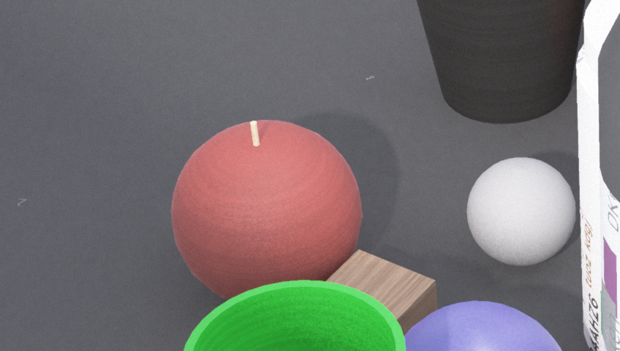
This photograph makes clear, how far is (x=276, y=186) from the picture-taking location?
79.0 cm

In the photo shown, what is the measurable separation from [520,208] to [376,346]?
147 mm

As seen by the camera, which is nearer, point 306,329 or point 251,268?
point 306,329

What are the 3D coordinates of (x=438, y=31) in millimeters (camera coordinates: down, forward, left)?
(-61, 888, -54)

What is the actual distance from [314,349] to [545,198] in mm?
151

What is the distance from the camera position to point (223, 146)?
2.646 feet

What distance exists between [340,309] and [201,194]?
12.9 cm

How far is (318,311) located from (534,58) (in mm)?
235

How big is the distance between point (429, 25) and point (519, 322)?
0.209 metres

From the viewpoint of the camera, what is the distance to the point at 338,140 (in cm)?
91.4

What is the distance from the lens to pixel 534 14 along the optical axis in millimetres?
866

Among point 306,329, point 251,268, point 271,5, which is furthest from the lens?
point 271,5

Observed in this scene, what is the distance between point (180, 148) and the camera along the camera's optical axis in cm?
92.0

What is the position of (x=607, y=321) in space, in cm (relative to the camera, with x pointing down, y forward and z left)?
(4.6, 66.9, -9.5)

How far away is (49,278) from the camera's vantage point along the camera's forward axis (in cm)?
86.0

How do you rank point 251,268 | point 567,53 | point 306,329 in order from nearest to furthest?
point 306,329 → point 251,268 → point 567,53

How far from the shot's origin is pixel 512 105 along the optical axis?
35.53 inches

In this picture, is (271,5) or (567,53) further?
(271,5)

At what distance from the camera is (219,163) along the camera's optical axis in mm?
799

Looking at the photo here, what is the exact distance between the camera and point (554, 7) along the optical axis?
0.869 meters

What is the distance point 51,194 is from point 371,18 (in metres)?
0.181

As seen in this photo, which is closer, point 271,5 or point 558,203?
point 558,203

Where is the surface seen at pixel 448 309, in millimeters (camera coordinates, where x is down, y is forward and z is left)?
(46, 727, -48)
